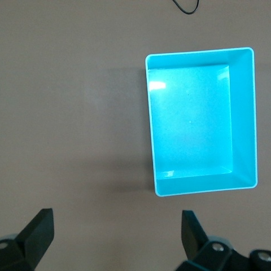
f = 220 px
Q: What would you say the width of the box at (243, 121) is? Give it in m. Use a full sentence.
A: The box at (243, 121) measures 0.253 meters across.
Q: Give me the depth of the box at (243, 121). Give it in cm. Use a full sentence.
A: Measured from the camera, the box at (243, 121) is 53.9 centimeters away.
